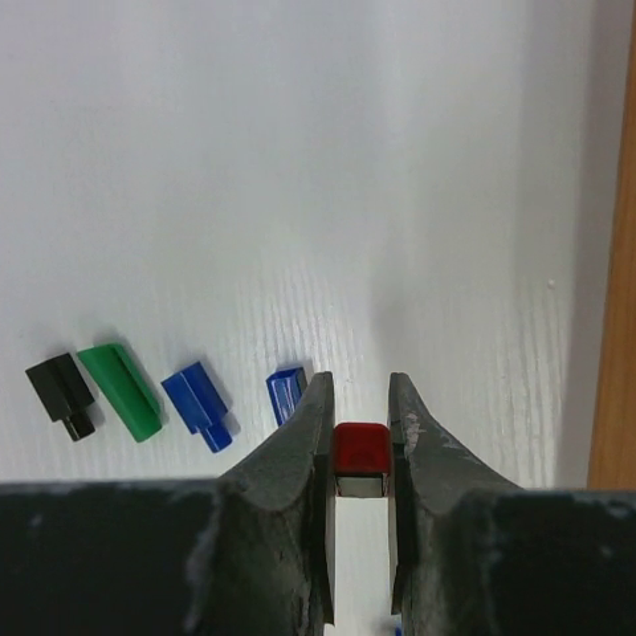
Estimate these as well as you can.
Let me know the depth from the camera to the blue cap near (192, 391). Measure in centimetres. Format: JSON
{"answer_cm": 19.0}
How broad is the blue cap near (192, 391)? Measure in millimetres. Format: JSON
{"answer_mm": 16}
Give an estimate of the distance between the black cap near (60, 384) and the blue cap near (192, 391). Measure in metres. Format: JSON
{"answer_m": 0.053}
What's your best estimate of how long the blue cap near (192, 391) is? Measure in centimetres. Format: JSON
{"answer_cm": 3.4}
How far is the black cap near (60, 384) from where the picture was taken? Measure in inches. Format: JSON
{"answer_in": 7.7}
